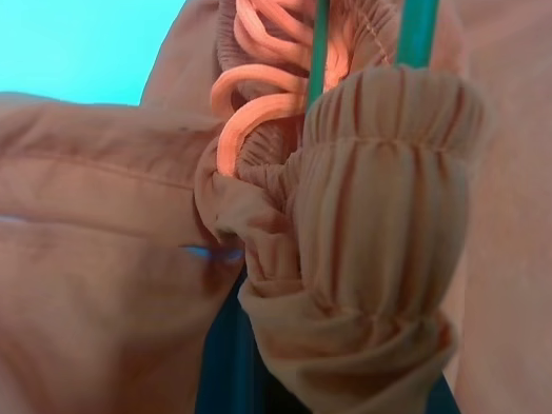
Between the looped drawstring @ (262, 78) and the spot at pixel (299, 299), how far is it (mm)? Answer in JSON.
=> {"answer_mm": 52}
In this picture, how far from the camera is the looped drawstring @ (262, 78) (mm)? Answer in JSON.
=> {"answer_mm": 92}
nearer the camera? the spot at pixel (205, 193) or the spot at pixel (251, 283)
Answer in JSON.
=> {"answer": "spot at pixel (251, 283)"}
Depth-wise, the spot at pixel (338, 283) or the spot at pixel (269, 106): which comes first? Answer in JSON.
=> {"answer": "spot at pixel (338, 283)"}
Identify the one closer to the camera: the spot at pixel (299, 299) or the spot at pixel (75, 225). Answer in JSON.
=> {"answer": "spot at pixel (299, 299)"}
